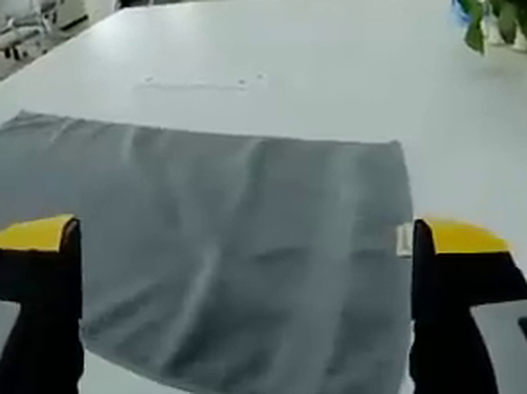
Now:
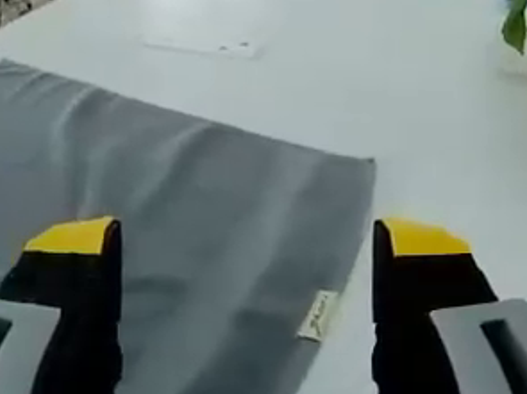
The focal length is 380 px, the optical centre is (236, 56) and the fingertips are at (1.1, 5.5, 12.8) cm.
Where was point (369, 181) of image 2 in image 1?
[400, 157]
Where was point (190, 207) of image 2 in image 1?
[277, 199]
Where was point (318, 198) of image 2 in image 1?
[369, 174]
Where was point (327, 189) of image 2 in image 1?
[373, 167]
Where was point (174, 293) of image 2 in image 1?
[295, 257]
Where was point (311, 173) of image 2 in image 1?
[357, 159]
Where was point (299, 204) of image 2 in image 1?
[357, 180]
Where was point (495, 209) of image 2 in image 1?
[489, 159]
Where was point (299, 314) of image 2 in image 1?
[391, 244]
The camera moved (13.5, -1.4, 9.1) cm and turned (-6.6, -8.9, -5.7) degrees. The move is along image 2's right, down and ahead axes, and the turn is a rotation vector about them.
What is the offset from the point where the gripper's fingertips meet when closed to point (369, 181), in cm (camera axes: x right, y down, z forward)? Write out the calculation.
In image 1: (400, 157)
Lens distortion: too large to triangulate
Estimated depth ≈ 30.9 cm
Right of the camera ≈ 11.8 cm
Down from the camera ≈ 11.1 cm
From the fingertips = (right, down, depth) − fingertips = (11.8, 11.1, 30.9) − (1.1, 5.5, 12.8) = (10.7, 5.6, 18.1) cm
Between the fingers? no
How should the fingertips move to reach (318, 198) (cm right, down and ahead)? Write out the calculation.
In image 1: (369, 174)
Lens distortion: too large to triangulate
Estimated depth ≈ 30.2 cm
Right of the camera ≈ 7.0 cm
Down from the camera ≈ 12.1 cm
From the fingertips = (right, down, depth) − fingertips = (7.0, 12.1, 30.2) − (1.1, 5.5, 12.8) = (5.9, 6.6, 17.4) cm
Between the fingers? no
